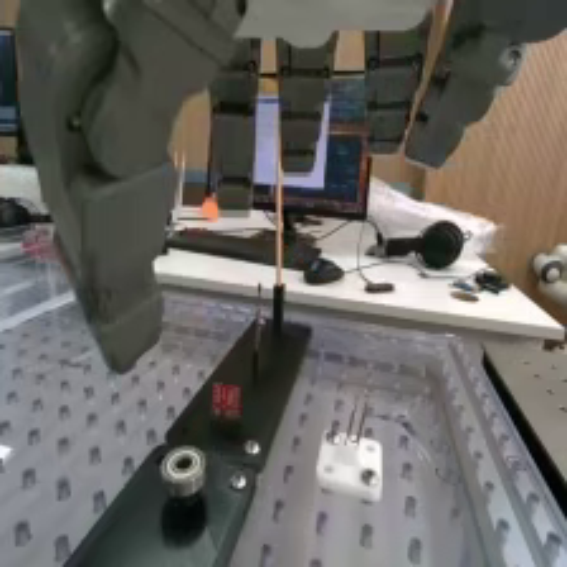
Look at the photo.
pixel <340, 532> depth (from camera) = 18.1 cm.
pixel <527, 112> depth value = 212.5 cm.
pixel <358, 241> vs pixel <522, 110> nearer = Pixel <358, 241>.
